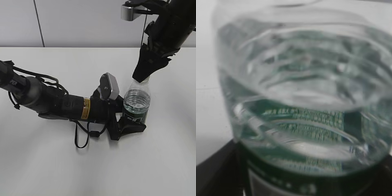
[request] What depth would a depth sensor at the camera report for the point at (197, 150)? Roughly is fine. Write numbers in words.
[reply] six inches
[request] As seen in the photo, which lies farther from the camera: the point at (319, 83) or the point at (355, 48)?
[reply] the point at (355, 48)
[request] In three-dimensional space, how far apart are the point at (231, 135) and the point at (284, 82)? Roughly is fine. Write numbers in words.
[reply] four inches
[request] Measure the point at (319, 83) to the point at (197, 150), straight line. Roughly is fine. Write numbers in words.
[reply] six inches
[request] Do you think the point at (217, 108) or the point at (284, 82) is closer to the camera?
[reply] the point at (217, 108)
